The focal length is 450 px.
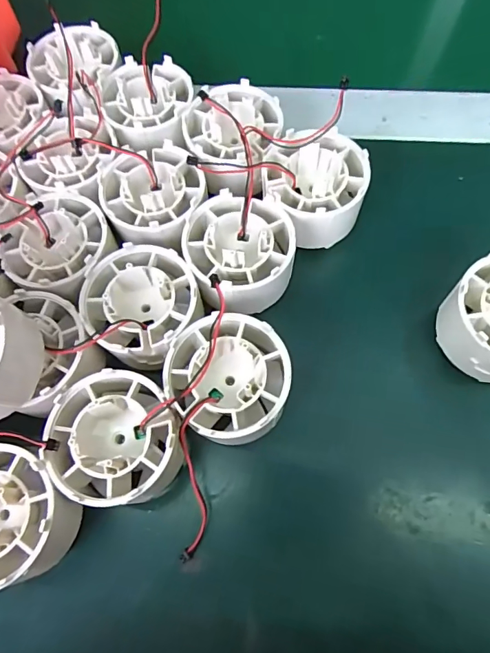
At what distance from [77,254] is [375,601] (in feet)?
0.660

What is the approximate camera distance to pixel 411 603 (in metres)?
0.187

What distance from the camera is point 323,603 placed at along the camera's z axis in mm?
187

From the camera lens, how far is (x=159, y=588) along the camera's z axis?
0.188m

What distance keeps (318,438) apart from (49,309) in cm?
13.7

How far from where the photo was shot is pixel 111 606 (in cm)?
18.9

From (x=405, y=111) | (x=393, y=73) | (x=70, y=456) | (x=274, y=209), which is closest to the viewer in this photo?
(x=70, y=456)

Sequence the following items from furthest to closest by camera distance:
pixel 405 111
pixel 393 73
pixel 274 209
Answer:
1. pixel 393 73
2. pixel 405 111
3. pixel 274 209

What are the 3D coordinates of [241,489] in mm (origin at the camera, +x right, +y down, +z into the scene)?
(-1, 71, 195)

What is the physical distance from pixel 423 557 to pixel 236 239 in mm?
166

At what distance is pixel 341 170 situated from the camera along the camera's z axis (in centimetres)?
21.9

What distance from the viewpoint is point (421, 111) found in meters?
0.275

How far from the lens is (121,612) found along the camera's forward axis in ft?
0.613

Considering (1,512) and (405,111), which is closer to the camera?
(1,512)

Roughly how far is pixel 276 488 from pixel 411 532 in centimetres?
6.2

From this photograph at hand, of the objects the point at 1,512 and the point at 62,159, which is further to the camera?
the point at 62,159

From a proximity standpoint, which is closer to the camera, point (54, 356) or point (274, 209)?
point (54, 356)

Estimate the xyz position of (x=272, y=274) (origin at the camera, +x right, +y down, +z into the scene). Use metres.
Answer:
(0.012, -0.023, 0.195)

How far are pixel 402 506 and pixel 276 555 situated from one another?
60 millimetres

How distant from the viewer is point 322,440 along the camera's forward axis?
8.19 inches

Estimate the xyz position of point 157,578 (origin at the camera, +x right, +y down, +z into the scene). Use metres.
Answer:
(-0.037, 0.107, 0.190)

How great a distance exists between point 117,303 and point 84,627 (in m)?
0.137

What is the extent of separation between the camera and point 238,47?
688mm
